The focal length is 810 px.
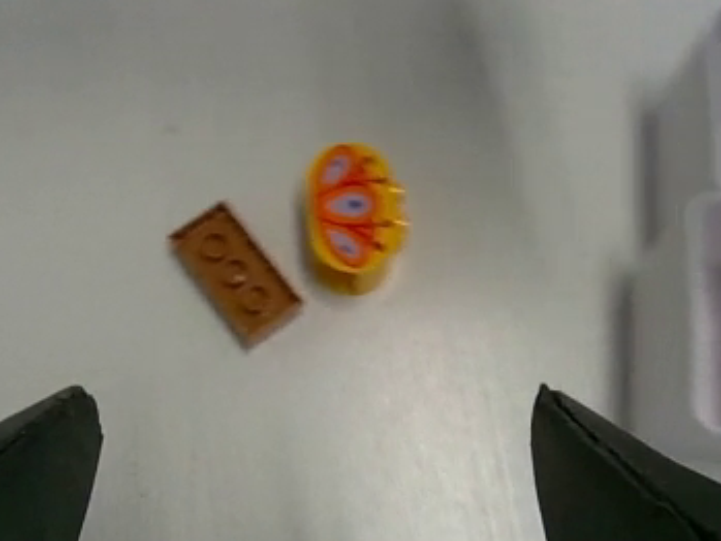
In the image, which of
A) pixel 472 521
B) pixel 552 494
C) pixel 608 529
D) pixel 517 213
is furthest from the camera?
pixel 517 213

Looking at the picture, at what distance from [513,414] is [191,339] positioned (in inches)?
5.88

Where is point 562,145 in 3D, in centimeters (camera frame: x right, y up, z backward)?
(10.2, 6.2, -41.2)

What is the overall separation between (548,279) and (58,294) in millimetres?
229

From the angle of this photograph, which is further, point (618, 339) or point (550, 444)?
point (618, 339)

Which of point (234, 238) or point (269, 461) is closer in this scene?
point (269, 461)

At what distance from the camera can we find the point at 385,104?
416 millimetres

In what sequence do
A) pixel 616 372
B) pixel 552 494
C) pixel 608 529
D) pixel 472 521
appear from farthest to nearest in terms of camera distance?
pixel 616 372, pixel 472 521, pixel 552 494, pixel 608 529

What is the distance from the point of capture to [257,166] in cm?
40.0

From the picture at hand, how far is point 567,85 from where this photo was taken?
42.5 centimetres

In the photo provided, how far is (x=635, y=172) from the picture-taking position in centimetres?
40.9

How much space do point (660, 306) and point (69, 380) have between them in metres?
0.26

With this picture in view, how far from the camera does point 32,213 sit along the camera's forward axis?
0.39 m

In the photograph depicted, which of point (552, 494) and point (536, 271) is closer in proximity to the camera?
point (552, 494)

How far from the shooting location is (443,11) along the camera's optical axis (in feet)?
1.44

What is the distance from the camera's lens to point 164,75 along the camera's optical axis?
415 mm

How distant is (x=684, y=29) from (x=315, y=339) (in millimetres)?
262

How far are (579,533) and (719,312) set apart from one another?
0.961ft

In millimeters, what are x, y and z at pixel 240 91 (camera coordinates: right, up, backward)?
(-61, 90, -414)

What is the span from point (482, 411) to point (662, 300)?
9.0 cm

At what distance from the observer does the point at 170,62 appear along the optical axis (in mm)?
418

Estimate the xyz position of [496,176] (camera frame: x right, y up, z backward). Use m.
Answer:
(0.067, 0.046, -0.404)

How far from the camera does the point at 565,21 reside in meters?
0.44
